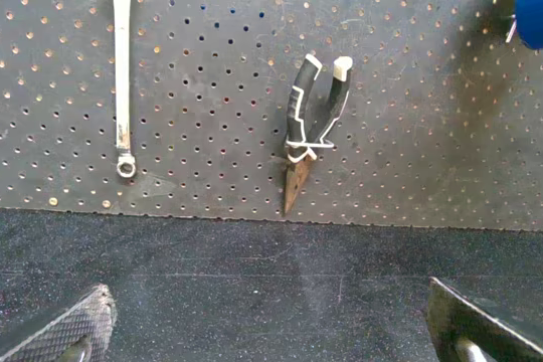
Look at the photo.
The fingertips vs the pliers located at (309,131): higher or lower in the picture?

The fingertips are lower in the picture.

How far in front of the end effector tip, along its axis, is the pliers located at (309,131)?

Approx. 24.5 centimetres.

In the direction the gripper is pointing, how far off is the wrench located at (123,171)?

Looks like 22.2 centimetres.

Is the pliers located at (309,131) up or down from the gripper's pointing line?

In gripper coordinates, pointing straight at the pliers located at (309,131) requires the gripper to move down.

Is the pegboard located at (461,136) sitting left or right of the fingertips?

Right, that's it.

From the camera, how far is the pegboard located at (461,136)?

35.6 centimetres.

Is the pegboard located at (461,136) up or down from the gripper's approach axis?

Go down.

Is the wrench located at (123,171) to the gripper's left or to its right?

It's left for the wrench located at (123,171).

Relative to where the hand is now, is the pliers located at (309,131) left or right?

Hmm, right.

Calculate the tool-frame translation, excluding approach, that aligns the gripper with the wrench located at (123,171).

The gripper should go 15.5 centimetres to the left and 6.5 centimetres down.

